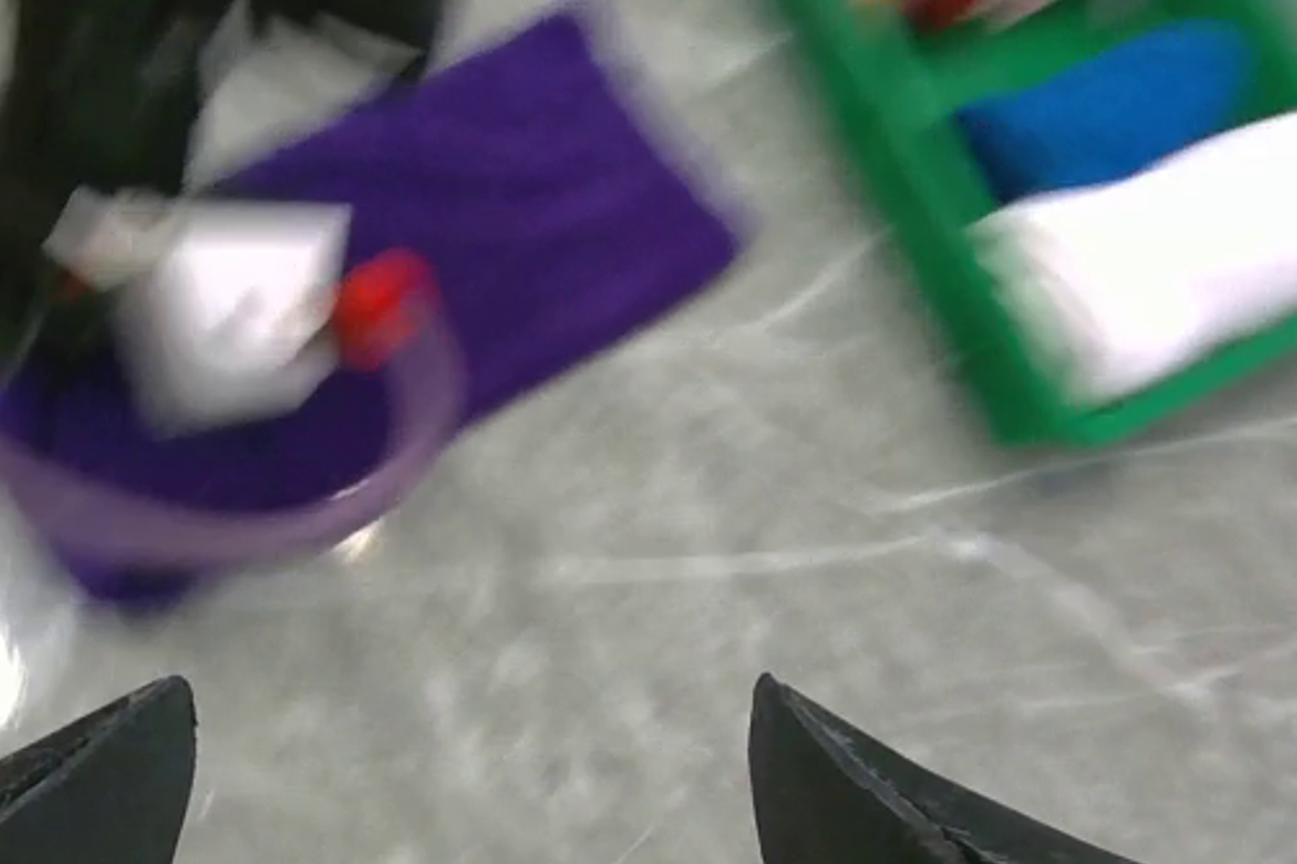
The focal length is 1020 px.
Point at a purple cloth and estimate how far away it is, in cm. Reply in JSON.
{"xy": [514, 171], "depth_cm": 45.3}
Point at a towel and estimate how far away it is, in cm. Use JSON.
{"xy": [1133, 274], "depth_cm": 42.7}
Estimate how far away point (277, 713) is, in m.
0.40
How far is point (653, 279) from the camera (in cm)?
46.0
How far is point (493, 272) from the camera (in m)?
0.44
